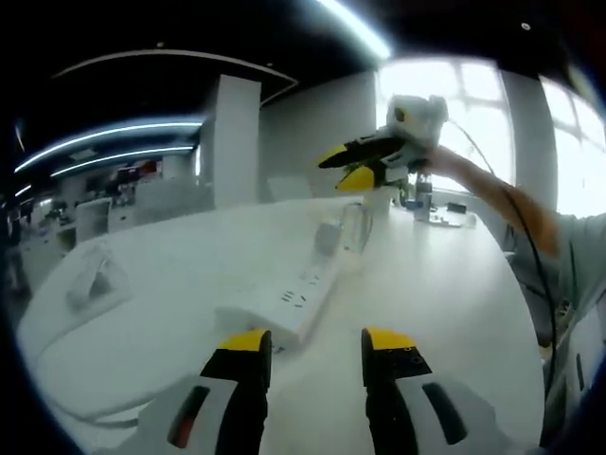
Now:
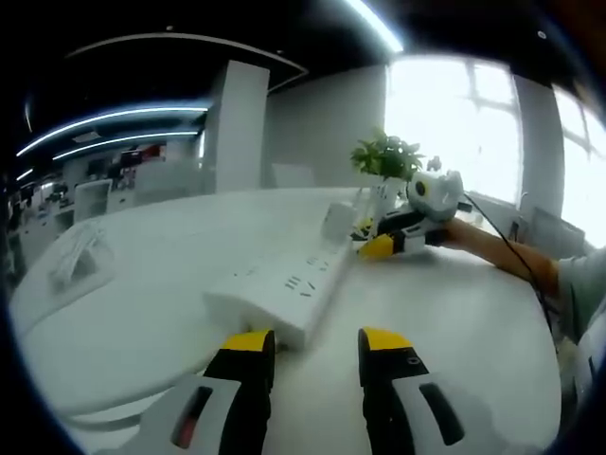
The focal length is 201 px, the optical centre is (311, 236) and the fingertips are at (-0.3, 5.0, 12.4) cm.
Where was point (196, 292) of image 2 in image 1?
[205, 307]
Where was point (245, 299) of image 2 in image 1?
[249, 312]
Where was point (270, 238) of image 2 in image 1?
[271, 253]
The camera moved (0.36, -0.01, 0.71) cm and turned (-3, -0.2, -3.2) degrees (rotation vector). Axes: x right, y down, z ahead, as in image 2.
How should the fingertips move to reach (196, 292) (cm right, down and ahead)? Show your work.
Match in image 1: (205, 307)
Lens distortion: too large to triangulate
Depth by eye ≈ 20.1 cm
Right of the camera ≈ -13.5 cm
Down from the camera ≈ 6.6 cm
From the fingertips = (right, down, depth) - fingertips = (-13.5, 6.6, 20.1) - (-0.3, 5.0, 12.4) = (-13.2, 1.6, 7.7) cm
Between the fingers? no
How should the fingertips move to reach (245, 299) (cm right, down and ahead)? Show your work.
Match in image 1: (249, 312)
Lens distortion: small
Corrected for the turn = (249, 312) rotated by (3, 0.2, 3.2) degrees = (247, 297)
Parallax in x = 247 - 245 = 2 px, too small to triangulate
Depth by eye ≈ 11.9 cm
Right of the camera ≈ -4.2 cm
Down from the camera ≈ 4.1 cm
From the fingertips = (right, down, depth) - fingertips = (-4.2, 4.1, 11.9) - (-0.3, 5.0, 12.4) = (-3.9, -0.9, -0.5) cm
Between the fingers? maybe
